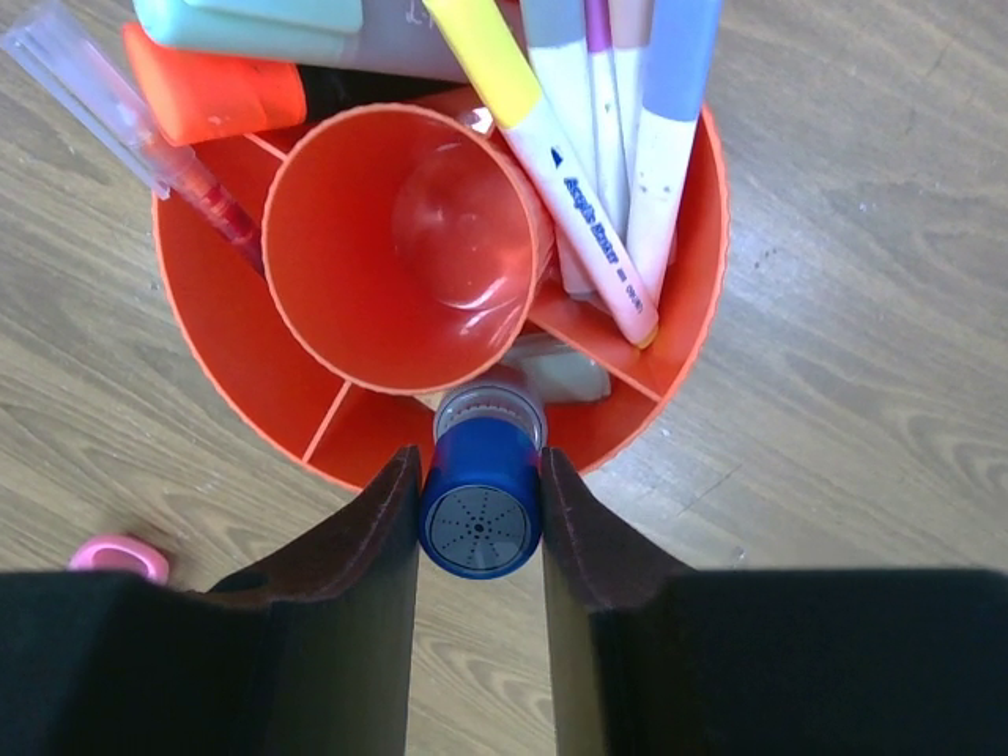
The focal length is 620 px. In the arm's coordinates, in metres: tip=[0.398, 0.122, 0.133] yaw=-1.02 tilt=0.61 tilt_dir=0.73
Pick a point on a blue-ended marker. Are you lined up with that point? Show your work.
Blue-ended marker: pixel (481, 528)
Where the gripper would land if lowered vertically: (483, 463)
Gap right in the image ~ 0.004 m
Gap up in the image ~ -0.001 m
Image right, in the arm's axes = (cos(yaw), sin(yaw)) = (cos(-1.02), sin(-1.02)) = (0.523, -0.852)
Image up, in the arm's axes = (-sin(yaw), cos(yaw)) = (0.852, 0.523)
Move = gap right * image right + gap up * image up = 0.004 * (0.523, -0.852) + (-0.001) * (0.852, 0.523) = (0.001, -0.004) m
New position = tip + move = (0.398, 0.122) + (0.001, -0.004) = (0.399, 0.118) m
Distance to move = sqrt(0.001**2 + (-0.004)**2) = 0.004 m
Lined up (within 0.02 m)? 0.004 < 0.02, so yes
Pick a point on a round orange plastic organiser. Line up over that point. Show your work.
Round orange plastic organiser: pixel (693, 284)
Where the gripper would land if lowered vertically: (483, 463)
Gap right in the image ~ 0.052 m
Gap up in the image ~ 0.039 m
Image right, in the arm's axes = (cos(yaw), sin(yaw)) = (cos(-1.02), sin(-1.02)) = (0.523, -0.852)
Image up, in the arm's axes = (-sin(yaw), cos(yaw)) = (0.852, 0.523)
Move = gap right * image right + gap up * image up = 0.052 * (0.523, -0.852) + 0.039 * (0.852, 0.523) = (0.060, -0.024) m
New position = tip + move = (0.398, 0.122) + (0.060, -0.024) = (0.458, 0.098) m
Distance to move = sqrt(0.060**2 + (-0.024)**2) = 0.065 m
Lined up already (within 0.02 m)? 0.065 >= 0.02, so no
